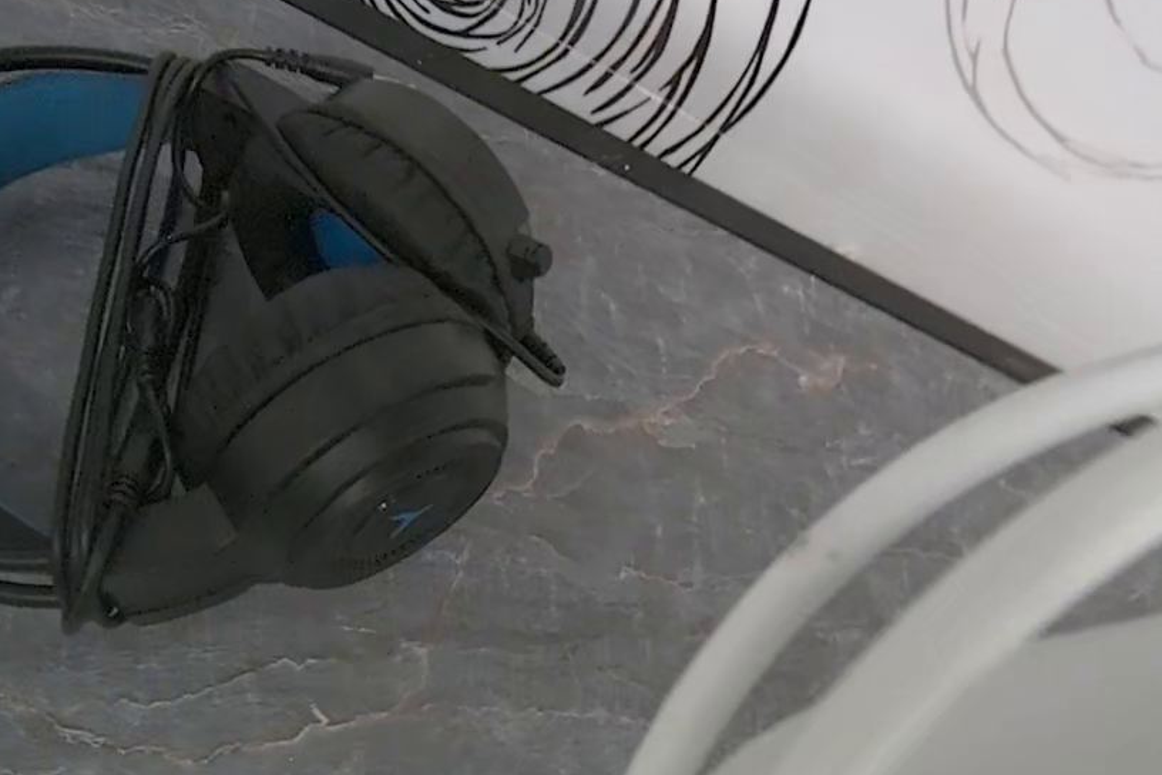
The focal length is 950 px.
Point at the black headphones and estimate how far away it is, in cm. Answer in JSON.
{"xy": [285, 430], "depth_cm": 25.0}
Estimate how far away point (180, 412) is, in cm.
26.3
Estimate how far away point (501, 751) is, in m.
0.34
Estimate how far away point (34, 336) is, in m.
0.32
